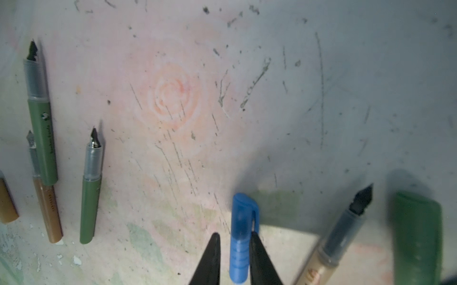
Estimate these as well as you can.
Does the end effector need a leftward or rightward shift to align with the green cap at column 418, row 221? Use a full sentence.
=> Relative to the gripper, the green cap at column 418, row 221 is on the right.
Does the end effector need a leftward or rightward shift to align with the tan pen at column 45, row 191? Use a full sentence.
=> Relative to the gripper, the tan pen at column 45, row 191 is on the left.
depth of the green cap at column 418, row 221
Use a full sentence.
=> The green cap at column 418, row 221 appears at a camera distance of 7 cm.
